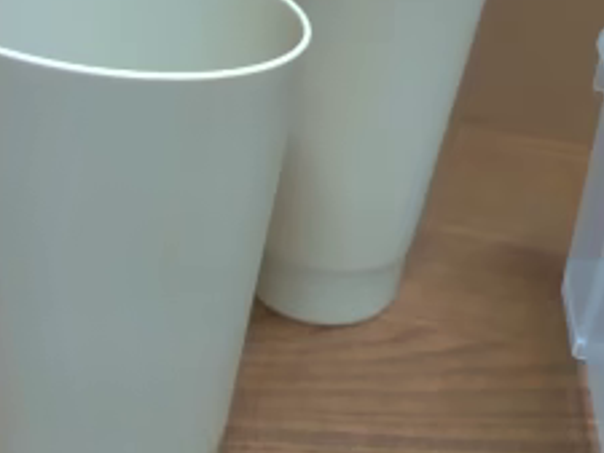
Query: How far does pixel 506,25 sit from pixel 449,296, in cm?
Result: 23.5
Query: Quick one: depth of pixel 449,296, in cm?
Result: 42.5
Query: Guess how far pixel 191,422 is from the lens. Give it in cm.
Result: 26.8
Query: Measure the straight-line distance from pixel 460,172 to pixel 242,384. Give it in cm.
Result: 23.5
